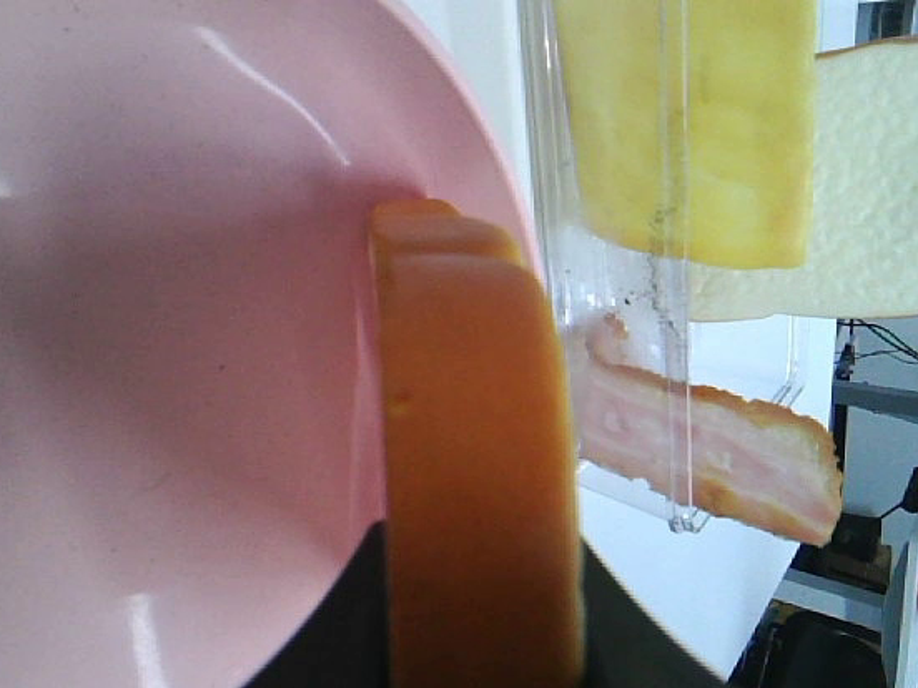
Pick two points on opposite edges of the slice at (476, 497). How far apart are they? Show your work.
True span ≈ 1.8 cm
Endpoints: (388, 501), (574, 493)
Apparent span = √((574 − 388)² + (501 − 493)²) = 186 px
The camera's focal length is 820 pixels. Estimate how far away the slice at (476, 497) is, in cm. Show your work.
Distance = focal length × true span ÷ apparent span = 820 × 1.8 ÷ 186 = 7.9 cm
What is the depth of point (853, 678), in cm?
194.7
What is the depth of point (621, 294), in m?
0.262
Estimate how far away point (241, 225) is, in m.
0.164
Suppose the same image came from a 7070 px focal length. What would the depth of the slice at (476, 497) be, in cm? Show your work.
Distance = focal length × true span ÷ apparent span = 7070 × 1.8 ÷ 186 = 68.4 cm
